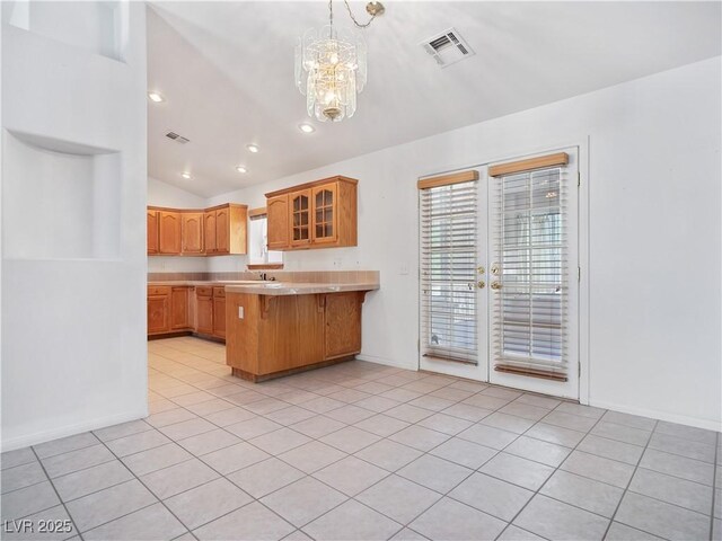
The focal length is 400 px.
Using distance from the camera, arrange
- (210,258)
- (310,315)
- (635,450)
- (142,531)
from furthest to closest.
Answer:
(210,258)
(310,315)
(635,450)
(142,531)

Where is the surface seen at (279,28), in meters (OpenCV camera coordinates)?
(-0.64, -1.89, 3.13)

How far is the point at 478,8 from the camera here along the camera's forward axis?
2660 mm

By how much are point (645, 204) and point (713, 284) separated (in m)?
0.69

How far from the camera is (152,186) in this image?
697cm

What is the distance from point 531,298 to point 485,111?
175cm

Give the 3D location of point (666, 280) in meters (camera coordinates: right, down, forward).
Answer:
(2.19, 0.07, 2.87)

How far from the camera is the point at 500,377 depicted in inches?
148

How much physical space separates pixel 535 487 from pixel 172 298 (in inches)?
241

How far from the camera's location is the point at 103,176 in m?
2.99

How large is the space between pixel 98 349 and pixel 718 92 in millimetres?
4613

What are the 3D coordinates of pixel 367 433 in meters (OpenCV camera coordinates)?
(0.04, 1.10, 2.70)

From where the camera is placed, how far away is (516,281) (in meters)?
3.61

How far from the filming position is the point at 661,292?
2.89m

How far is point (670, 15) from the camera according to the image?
2447 mm

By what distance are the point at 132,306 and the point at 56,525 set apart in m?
1.54

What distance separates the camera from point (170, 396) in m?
3.54

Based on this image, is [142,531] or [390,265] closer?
[142,531]

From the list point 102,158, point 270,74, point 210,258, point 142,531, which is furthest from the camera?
point 210,258

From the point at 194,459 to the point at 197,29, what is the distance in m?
3.22

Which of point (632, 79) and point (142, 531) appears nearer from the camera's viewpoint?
point (142, 531)

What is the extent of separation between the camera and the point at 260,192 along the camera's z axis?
253 inches

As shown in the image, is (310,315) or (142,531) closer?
(142,531)
